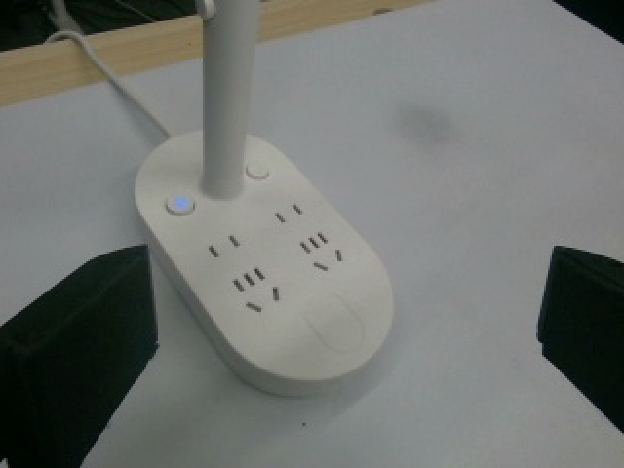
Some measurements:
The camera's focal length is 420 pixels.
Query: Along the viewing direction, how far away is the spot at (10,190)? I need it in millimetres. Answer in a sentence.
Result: The range from the camera to the spot at (10,190) is 255 millimetres.
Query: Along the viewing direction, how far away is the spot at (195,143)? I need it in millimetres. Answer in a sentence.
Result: The range from the camera to the spot at (195,143) is 265 millimetres.
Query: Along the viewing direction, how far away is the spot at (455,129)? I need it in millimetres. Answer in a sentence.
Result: The range from the camera to the spot at (455,129) is 377 millimetres.
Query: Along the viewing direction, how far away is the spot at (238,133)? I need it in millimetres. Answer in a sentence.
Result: The range from the camera to the spot at (238,133) is 209 millimetres.
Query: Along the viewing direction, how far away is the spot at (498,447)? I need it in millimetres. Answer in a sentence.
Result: The range from the camera to the spot at (498,447) is 223 millimetres.
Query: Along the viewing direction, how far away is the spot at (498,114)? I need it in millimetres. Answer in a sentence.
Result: The range from the camera to the spot at (498,114) is 405 millimetres.
